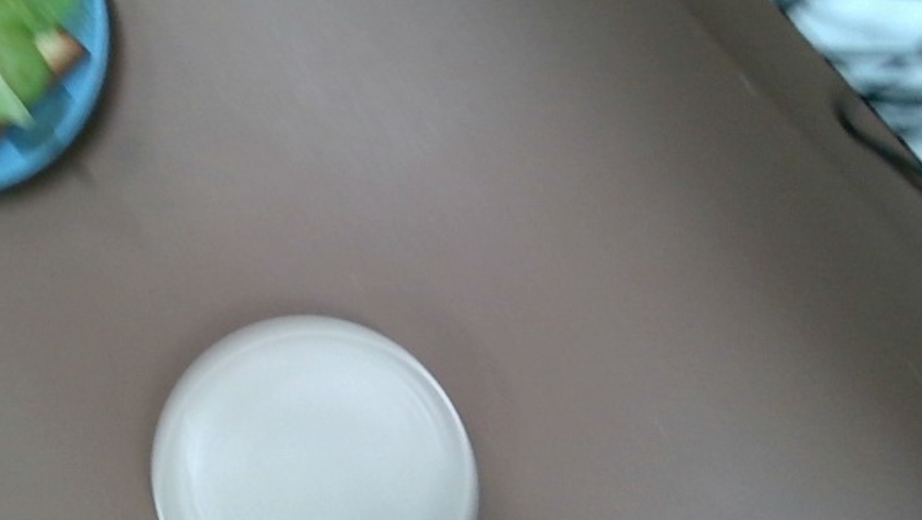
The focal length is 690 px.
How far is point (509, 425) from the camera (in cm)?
43.3
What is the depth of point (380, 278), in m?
0.436
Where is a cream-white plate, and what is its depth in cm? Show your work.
Pixel: (315, 478)
Edges: (152, 482), (476, 482)
Size in pixels = 476 - 152 = 324 px
True size: about 20.2 cm
Distance from the camera = focal length * true size / size in pixels = 690 * 20.2 / 324 = 43.0 cm
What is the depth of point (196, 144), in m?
0.443
